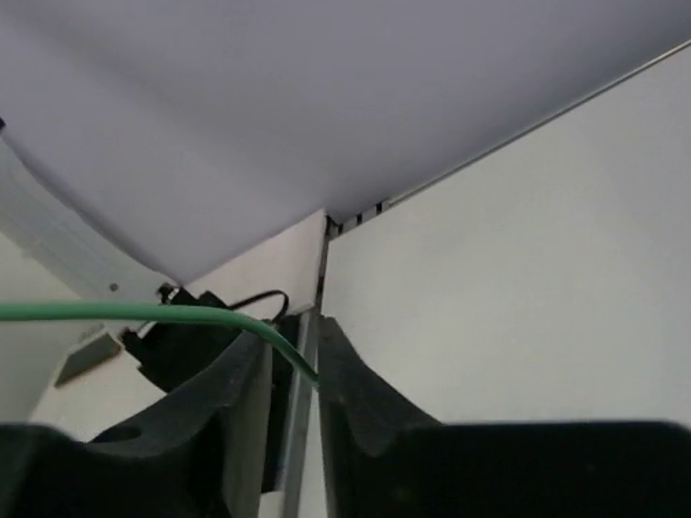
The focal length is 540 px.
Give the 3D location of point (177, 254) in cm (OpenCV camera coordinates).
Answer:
(-25.2, -0.6, 79.6)

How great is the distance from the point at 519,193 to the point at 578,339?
0.180m

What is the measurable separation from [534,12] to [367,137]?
0.713 feet

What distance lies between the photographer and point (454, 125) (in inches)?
24.88

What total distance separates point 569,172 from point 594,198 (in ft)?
0.155

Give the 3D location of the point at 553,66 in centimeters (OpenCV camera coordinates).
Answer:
(21.9, -20.4, 58.1)

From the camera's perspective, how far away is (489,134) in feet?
2.084

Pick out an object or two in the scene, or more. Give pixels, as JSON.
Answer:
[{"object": "cable", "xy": [78, 312]}]

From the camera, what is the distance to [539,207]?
0.473 m

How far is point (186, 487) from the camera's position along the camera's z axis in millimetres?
57

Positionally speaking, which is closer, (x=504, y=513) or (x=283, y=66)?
(x=504, y=513)

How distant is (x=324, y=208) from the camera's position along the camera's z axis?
722 mm

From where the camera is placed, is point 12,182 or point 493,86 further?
point 493,86

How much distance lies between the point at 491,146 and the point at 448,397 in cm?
35.1

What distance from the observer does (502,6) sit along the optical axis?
0.549 m

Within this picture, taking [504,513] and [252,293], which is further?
[252,293]

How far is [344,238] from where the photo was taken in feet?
2.117

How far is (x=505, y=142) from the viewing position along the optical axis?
0.574m
